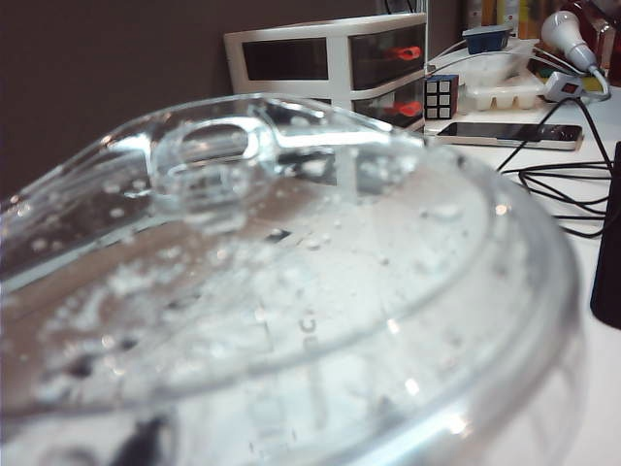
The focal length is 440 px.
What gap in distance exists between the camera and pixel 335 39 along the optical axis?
0.366m

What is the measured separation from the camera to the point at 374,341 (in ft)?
0.813

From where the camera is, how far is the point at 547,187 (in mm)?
409

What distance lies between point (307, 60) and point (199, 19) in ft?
0.364

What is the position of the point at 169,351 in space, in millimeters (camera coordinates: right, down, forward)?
(-87, 69, 258)

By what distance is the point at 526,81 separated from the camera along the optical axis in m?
0.703

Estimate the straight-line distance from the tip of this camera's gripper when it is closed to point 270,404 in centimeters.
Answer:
12.8

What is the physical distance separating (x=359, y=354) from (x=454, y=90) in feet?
1.822

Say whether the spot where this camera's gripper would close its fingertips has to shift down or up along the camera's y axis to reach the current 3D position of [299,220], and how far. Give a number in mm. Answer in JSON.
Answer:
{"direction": "up", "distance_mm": 50}

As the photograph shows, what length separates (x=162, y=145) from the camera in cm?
41.2

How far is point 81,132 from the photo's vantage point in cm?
34.9

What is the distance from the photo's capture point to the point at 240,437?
19.9 centimetres

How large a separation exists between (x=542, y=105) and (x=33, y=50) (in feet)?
2.192

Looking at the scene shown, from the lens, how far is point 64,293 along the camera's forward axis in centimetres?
32.8

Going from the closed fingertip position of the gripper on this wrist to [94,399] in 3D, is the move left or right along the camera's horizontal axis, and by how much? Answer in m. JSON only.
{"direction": "left", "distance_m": 0.108}

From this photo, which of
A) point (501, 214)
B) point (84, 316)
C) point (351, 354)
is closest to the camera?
point (351, 354)

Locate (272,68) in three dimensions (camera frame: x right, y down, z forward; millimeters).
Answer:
(-44, -158, 421)

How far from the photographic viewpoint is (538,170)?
456 mm

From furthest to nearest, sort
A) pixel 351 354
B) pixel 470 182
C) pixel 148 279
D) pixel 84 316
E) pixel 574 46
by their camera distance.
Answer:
pixel 574 46
pixel 470 182
pixel 148 279
pixel 84 316
pixel 351 354

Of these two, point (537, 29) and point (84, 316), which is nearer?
point (84, 316)

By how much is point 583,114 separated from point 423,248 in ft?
1.485

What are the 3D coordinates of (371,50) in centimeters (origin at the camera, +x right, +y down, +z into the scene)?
(4.4, -15.5, 37.4)

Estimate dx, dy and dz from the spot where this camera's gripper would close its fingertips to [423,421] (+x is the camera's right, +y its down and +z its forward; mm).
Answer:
(56, 46, 103)

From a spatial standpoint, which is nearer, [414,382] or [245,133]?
[414,382]

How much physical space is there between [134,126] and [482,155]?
0.378 meters

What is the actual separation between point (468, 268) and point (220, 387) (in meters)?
0.182

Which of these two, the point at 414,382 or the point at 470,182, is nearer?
the point at 414,382
